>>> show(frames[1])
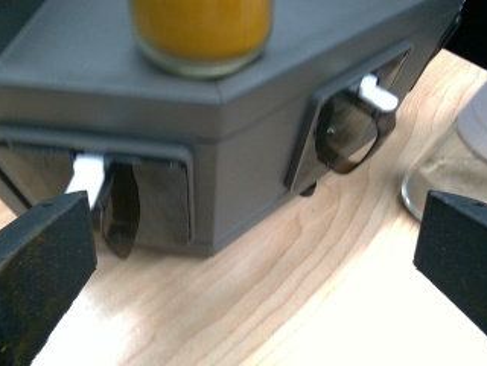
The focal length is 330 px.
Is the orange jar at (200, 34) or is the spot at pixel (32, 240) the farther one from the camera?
the orange jar at (200, 34)
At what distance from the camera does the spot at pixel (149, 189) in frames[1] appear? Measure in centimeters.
14.4 centimetres
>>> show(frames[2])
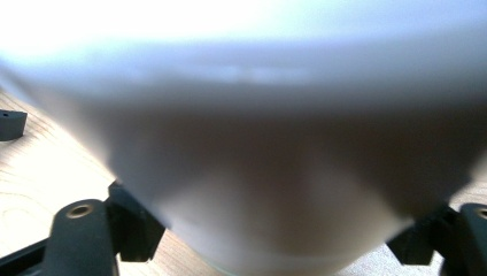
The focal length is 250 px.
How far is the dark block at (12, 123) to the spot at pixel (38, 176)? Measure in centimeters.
4.8 centimetres
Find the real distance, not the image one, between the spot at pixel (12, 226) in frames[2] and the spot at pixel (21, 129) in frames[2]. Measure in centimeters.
7.1 centimetres
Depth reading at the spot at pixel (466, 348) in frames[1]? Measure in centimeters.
19.4 centimetres
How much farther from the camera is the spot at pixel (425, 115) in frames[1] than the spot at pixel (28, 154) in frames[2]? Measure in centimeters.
16.7 centimetres
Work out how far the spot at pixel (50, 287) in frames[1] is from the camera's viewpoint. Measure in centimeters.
6.9 centimetres
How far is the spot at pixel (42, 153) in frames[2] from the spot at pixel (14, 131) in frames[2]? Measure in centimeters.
3.2 centimetres
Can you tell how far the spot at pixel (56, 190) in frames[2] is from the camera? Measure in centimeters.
12.6 centimetres
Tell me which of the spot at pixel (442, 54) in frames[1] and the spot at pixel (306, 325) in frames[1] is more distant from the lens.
the spot at pixel (442, 54) in frames[1]
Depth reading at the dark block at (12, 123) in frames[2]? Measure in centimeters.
15.3 centimetres
